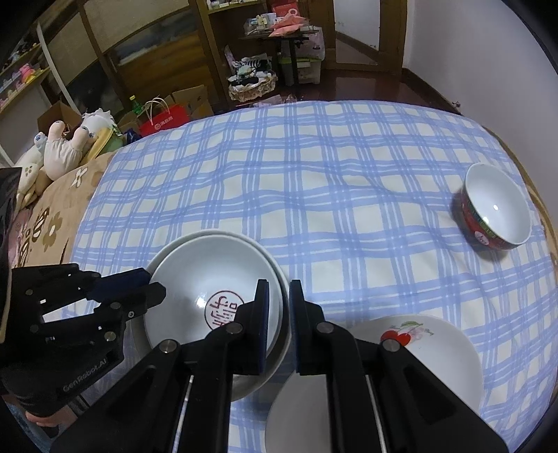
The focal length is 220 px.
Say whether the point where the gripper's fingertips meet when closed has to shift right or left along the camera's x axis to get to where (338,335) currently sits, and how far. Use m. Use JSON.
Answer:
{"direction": "right", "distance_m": 0.022}

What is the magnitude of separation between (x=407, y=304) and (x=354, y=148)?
21.1 centimetres

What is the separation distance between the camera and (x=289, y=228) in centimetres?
21.5

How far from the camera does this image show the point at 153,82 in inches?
38.26

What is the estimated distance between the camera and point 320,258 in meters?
0.197

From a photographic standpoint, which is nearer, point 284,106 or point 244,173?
point 244,173

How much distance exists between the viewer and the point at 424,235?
18.2cm

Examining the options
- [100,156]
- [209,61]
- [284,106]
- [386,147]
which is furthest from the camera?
[209,61]

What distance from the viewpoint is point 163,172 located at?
0.320 metres

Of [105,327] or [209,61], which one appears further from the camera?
[209,61]

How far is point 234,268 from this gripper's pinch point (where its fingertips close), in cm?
5.2

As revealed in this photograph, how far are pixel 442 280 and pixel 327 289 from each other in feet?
0.387

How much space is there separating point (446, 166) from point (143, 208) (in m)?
0.453

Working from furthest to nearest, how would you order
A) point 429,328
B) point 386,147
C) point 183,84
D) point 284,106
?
point 183,84
point 284,106
point 386,147
point 429,328

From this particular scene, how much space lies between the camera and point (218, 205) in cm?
25.1

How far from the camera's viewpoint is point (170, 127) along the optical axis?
81.0 centimetres

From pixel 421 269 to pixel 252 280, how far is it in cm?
15.7

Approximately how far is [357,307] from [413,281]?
0.061 metres

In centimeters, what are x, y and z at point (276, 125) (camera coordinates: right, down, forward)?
(-0.4, -16.7, 31.3)

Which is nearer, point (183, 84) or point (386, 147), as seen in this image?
point (386, 147)

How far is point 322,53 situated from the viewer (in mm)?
1025

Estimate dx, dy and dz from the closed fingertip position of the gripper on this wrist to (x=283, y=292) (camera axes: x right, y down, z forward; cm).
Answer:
(0.2, 0.4, 1.1)

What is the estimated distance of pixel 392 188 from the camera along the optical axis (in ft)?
0.744

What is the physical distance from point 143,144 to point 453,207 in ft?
1.836

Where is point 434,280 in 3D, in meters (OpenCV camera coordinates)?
(0.150, 0.047, 0.163)

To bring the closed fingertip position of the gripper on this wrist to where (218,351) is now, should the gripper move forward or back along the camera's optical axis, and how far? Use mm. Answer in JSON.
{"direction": "back", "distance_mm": 65}

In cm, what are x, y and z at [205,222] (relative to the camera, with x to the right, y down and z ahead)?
(-8.5, -1.0, 24.1)
